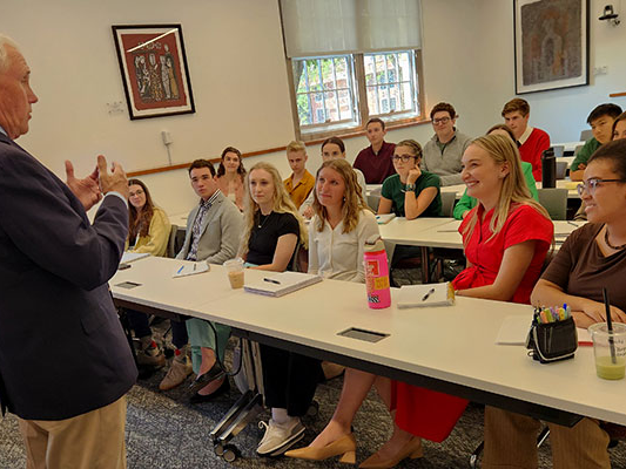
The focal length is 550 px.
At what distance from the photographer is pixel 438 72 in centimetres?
814

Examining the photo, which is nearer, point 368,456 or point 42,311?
point 42,311

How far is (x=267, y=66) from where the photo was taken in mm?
6259

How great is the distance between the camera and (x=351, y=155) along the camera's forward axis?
719cm

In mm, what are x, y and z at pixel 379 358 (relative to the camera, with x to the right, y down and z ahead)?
(187, 348, 1565)

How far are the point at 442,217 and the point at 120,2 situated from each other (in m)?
3.68

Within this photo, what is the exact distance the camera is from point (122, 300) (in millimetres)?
2677

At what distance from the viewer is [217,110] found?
5899 mm

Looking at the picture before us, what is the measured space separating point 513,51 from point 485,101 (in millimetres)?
814

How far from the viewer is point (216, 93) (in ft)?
19.3

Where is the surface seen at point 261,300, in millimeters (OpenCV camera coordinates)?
(-211, 269, 2235)

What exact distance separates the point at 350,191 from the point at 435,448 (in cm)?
121

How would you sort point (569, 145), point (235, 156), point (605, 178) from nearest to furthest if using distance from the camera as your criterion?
point (605, 178)
point (235, 156)
point (569, 145)

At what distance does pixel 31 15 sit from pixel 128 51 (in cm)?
88

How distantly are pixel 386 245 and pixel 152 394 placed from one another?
1612 mm

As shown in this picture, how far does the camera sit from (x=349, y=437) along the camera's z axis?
2.26 m

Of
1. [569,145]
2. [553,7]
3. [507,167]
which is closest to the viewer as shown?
[507,167]

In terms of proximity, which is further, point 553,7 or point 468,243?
point 553,7

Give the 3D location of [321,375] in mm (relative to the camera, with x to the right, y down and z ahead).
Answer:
(39, 699, 2739)

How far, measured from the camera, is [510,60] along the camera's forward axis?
27.9 ft

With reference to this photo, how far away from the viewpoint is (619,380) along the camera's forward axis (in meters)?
1.29

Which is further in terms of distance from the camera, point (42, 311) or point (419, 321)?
point (419, 321)

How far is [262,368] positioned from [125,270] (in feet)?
4.01
